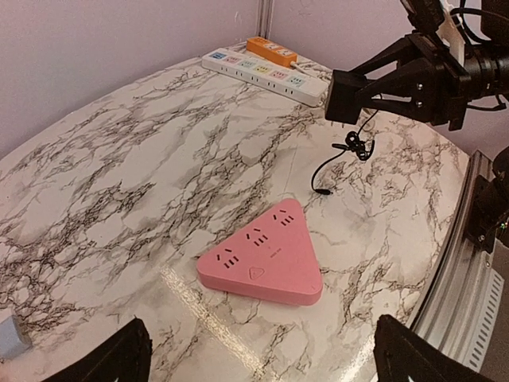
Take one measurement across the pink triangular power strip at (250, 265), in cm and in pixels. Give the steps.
Real span ≈ 12.6 cm
Endpoints: (201, 280), (312, 247)
Apparent span = √((312 − 201)² + (280 − 247)²) = 116 px
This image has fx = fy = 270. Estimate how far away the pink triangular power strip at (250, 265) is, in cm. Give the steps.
Distance from the camera = focal length × real span ÷ apparent span = 270 × 12.6 ÷ 116 = 29.3 cm
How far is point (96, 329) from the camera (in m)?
0.243
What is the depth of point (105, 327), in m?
0.246
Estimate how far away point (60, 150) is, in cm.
40.3
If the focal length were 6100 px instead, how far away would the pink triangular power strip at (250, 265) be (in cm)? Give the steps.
Distance from the camera = focal length × real span ÷ apparent span = 6100 × 12.6 ÷ 116 = 662.6 cm
